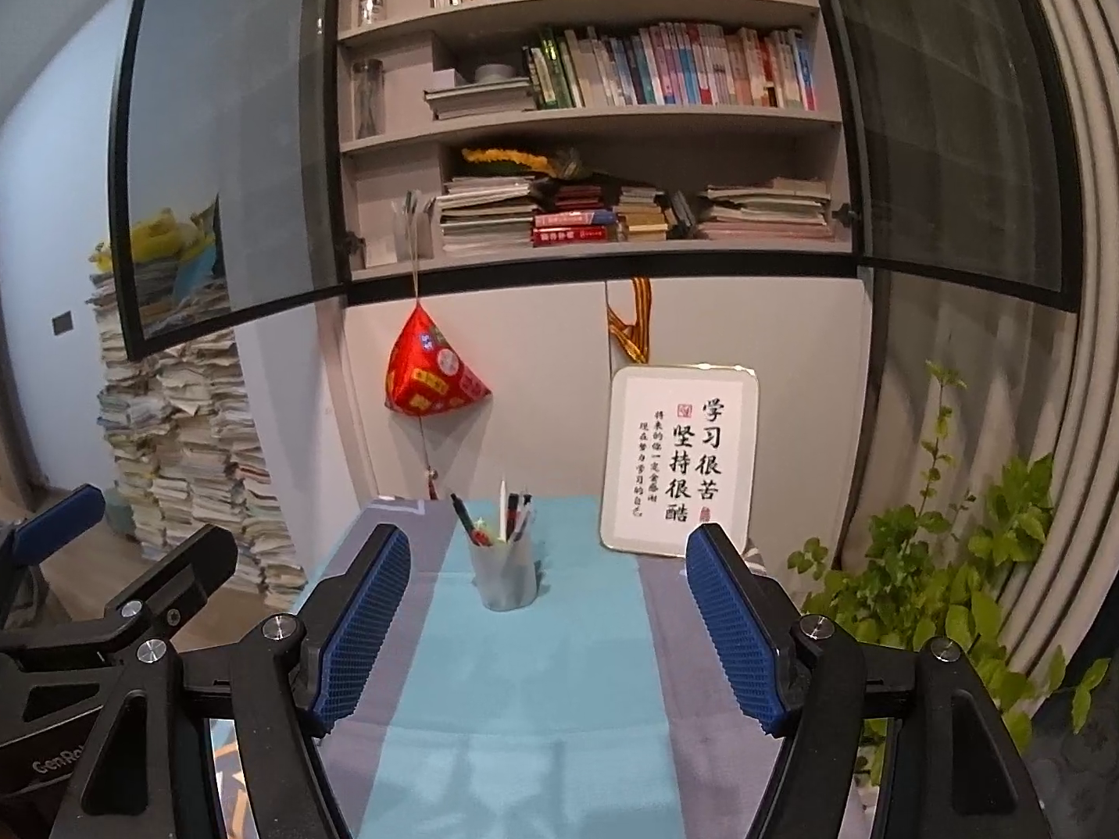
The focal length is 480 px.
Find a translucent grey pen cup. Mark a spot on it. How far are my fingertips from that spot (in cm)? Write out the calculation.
Where the fingertips would meet: pixel (554, 535), depth ≈ 12.9 cm
Translucent grey pen cup: pixel (504, 569), depth ≈ 49.2 cm
Ahead = object depth - fingertip depth = 49.2 - 12.9 = 36.3 cm
Right of the fingertips ≈ -5.1 cm
Down from the fingertips ≈ 14.2 cm
Straight-line distance = √(ahead² + right² + down²) = √(36.3² + (-5.1)² + 14.2²) = 39.3 cm
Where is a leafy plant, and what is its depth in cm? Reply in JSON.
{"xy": [938, 565], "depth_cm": 53.5}
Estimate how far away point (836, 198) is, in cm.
80.4
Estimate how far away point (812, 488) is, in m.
0.94
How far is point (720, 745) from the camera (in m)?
0.31
